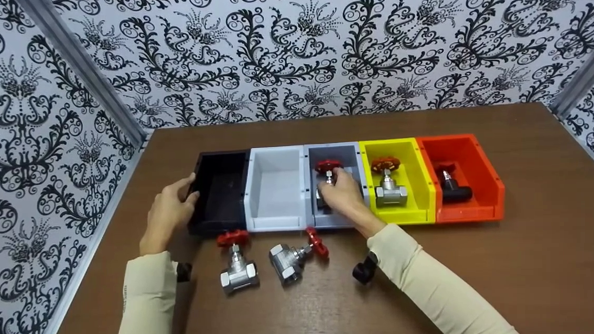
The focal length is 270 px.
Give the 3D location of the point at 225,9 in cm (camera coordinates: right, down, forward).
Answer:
(-14.4, -31.3, 53.9)

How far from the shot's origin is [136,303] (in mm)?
401

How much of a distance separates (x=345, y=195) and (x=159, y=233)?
0.32 meters

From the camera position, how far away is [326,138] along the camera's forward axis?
2.603ft

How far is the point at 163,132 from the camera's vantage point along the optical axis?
810 mm

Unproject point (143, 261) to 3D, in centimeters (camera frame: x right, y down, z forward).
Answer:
(-23.6, 14.4, 42.5)

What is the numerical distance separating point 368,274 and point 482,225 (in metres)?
0.28

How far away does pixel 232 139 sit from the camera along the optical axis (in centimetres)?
79.8

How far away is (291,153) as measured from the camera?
2.172ft

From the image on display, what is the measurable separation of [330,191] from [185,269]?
29.7 centimetres

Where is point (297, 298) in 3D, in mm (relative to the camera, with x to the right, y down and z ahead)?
(1, 234, 494)

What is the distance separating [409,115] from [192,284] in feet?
2.25

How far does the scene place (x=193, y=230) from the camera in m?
0.56

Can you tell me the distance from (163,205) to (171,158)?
30.5 cm

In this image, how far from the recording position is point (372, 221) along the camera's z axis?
44.2cm

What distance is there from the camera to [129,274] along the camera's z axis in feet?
1.38

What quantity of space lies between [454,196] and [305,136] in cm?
40.9

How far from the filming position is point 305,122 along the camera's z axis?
31.38 inches
